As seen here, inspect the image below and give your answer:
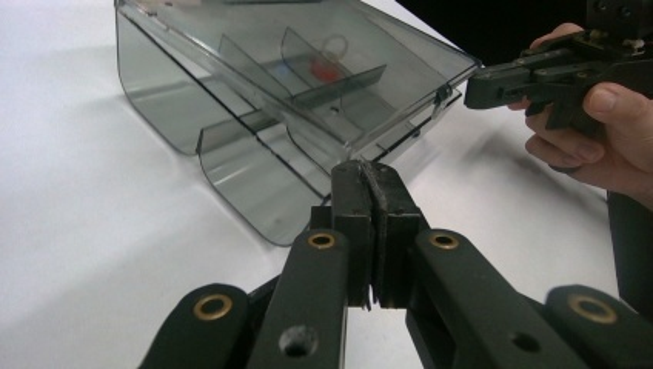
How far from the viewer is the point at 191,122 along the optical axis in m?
0.143

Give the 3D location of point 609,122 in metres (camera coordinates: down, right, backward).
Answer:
(-0.042, 0.192, -0.225)

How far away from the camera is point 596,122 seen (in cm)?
25.4

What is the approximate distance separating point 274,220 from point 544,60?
22.8 centimetres

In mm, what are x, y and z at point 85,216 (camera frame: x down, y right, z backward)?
(12, -90, -124)

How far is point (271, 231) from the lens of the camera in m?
0.145

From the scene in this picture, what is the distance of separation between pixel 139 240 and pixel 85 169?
4.0 centimetres

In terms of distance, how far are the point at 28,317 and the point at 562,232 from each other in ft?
1.086

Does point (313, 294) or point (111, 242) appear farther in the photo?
point (111, 242)

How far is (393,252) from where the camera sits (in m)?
0.078

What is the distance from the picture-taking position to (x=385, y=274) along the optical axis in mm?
79

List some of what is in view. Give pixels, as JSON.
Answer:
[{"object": "clear smoky compartment box", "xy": [233, 93]}]

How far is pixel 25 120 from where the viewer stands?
0.453 feet

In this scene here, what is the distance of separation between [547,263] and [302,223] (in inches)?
7.91

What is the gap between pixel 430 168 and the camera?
24.7 cm

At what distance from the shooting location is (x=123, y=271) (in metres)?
0.117

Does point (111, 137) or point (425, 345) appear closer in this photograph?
point (425, 345)

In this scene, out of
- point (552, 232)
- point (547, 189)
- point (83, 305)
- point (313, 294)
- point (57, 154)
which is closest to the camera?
point (313, 294)
